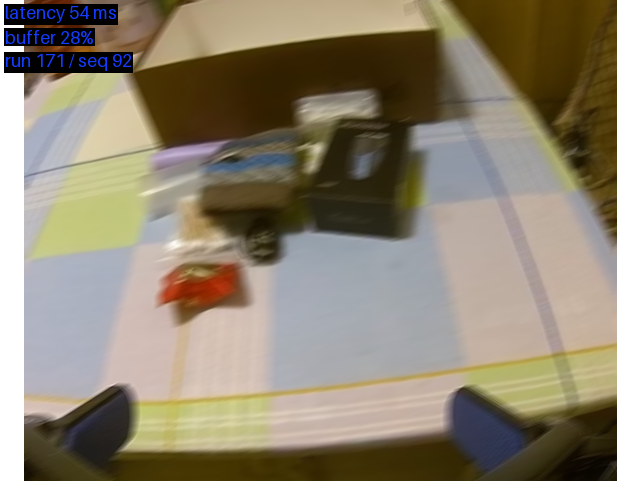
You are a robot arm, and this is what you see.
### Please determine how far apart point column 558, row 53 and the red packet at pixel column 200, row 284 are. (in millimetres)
1036

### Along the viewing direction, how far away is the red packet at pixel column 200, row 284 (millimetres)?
395

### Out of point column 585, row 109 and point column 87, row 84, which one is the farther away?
point column 585, row 109

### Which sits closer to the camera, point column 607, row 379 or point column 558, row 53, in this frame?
point column 607, row 379

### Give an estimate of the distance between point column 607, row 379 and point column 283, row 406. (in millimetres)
248

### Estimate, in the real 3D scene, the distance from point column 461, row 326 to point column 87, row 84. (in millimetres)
749

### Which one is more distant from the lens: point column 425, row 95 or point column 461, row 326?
point column 425, row 95

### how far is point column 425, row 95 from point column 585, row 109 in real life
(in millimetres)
680

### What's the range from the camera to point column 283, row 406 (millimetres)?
334

